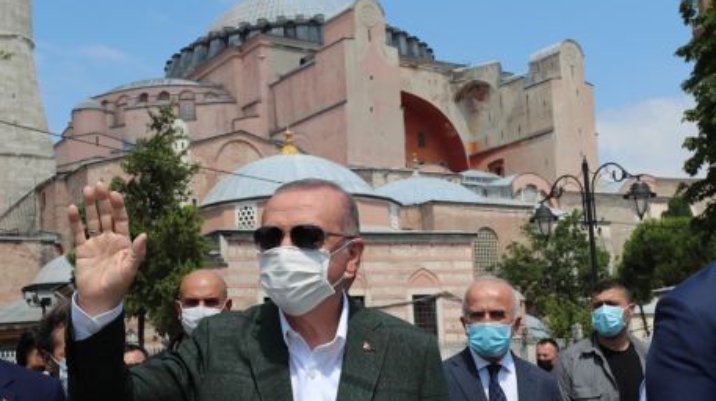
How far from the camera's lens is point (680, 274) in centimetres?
4903

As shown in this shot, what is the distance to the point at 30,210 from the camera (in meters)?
44.6

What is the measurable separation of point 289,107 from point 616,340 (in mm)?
48838

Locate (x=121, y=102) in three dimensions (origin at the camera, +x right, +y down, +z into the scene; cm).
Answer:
(-1370, -567, 5986)

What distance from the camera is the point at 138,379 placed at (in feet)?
8.63

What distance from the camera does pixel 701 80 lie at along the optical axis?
73.9 ft

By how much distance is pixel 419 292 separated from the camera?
113 ft

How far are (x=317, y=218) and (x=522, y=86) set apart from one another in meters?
56.1

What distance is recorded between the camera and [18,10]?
42380 mm

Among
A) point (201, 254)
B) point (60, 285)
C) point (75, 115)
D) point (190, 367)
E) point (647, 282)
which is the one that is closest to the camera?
point (190, 367)

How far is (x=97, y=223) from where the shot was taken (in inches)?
103

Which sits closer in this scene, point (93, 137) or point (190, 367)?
point (190, 367)

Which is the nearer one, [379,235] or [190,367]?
[190,367]

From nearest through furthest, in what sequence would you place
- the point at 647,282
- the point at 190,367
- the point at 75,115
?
the point at 190,367
the point at 647,282
the point at 75,115

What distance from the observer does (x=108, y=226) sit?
2.60m

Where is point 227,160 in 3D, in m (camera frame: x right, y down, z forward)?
(-5.58, -1.71, 44.45)

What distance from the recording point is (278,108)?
55.6 m

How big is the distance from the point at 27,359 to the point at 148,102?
53.6m

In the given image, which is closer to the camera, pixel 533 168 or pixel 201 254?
pixel 201 254

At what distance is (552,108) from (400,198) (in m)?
15.6

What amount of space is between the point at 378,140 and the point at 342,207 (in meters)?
47.5

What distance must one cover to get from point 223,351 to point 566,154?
176ft

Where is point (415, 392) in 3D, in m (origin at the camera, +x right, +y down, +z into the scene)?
(0.16, 0.53, 2.86)
